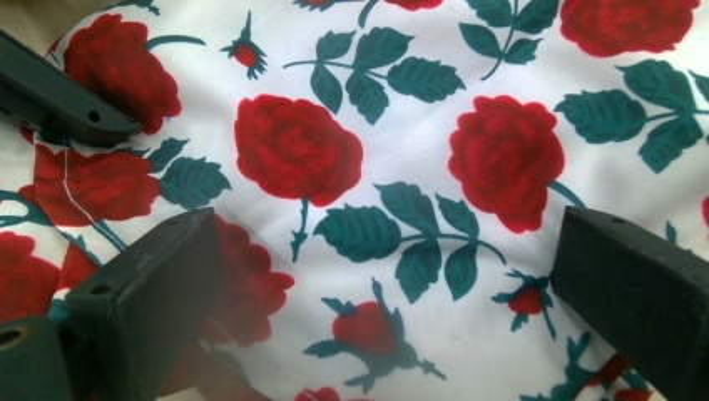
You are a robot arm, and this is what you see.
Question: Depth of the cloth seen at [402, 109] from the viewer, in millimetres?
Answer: 104 mm

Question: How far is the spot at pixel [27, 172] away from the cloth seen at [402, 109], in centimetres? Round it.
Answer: 12 cm

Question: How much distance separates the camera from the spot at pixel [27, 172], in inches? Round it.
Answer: 4 in

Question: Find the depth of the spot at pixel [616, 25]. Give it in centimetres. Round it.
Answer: 11 cm

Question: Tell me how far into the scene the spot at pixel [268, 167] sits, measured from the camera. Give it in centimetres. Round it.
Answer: 10 cm

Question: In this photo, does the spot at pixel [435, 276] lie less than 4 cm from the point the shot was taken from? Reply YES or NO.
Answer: NO

